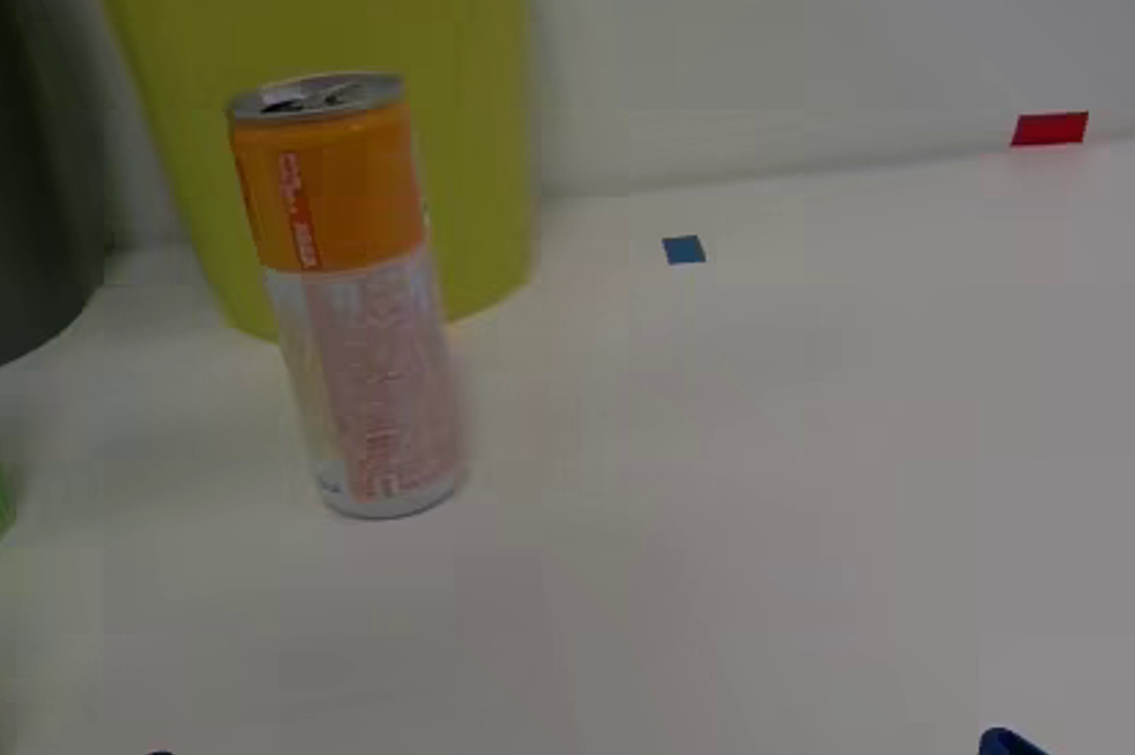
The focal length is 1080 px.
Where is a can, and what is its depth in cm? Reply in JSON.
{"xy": [332, 195], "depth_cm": 29.5}
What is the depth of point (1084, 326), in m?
0.432
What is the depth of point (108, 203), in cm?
59.5
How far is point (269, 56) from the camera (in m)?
0.414
